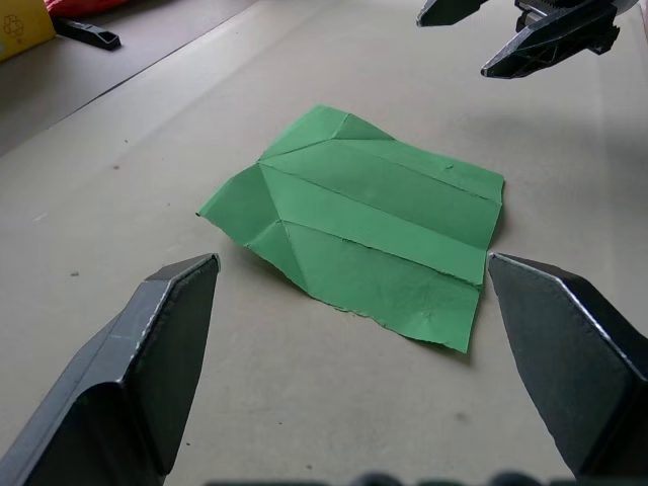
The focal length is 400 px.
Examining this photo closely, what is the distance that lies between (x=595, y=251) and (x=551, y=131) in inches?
4.64

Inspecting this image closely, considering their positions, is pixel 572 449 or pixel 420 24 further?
pixel 420 24

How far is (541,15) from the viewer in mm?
247

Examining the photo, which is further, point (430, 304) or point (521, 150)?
point (521, 150)

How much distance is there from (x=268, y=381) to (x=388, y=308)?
6.4 cm

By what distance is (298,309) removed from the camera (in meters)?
0.186

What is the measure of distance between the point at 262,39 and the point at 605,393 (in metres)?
0.372

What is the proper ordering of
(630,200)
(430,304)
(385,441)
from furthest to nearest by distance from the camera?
1. (630,200)
2. (430,304)
3. (385,441)

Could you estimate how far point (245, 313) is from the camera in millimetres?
183

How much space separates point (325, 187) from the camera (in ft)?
0.776

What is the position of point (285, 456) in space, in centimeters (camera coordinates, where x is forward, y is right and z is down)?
(14.5, -1.4, 7.8)

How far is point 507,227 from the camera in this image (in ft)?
0.757

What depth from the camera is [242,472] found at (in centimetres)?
14.0

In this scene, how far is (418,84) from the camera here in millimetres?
320

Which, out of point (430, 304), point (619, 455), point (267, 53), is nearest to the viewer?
point (619, 455)

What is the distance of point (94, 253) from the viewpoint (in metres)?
0.193

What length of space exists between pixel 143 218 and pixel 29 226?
56 mm

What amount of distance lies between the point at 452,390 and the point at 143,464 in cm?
13.1

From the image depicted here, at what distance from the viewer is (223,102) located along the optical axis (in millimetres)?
285

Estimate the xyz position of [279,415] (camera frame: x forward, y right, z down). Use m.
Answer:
(0.154, -0.017, 0.067)

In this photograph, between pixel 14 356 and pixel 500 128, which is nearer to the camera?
pixel 14 356

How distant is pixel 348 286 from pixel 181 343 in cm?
12.6

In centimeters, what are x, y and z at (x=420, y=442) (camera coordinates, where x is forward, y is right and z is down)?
(15.0, 3.7, 7.7)
